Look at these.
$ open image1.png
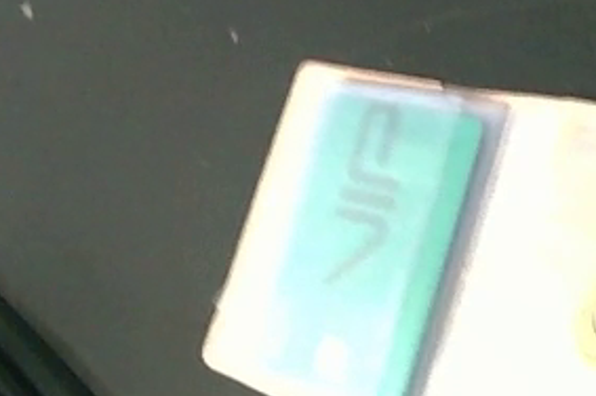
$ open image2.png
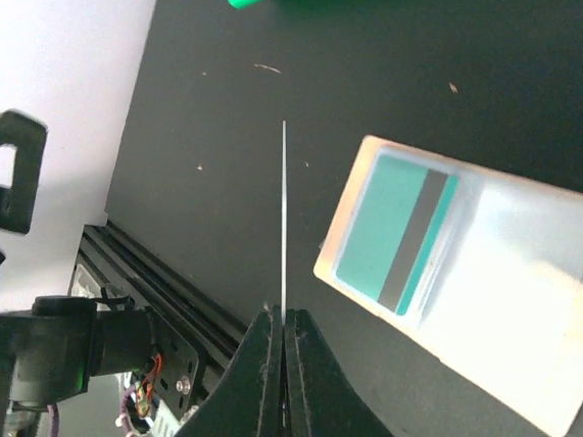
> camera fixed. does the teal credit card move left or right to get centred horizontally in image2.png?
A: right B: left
B
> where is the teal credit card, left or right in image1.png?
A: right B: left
A
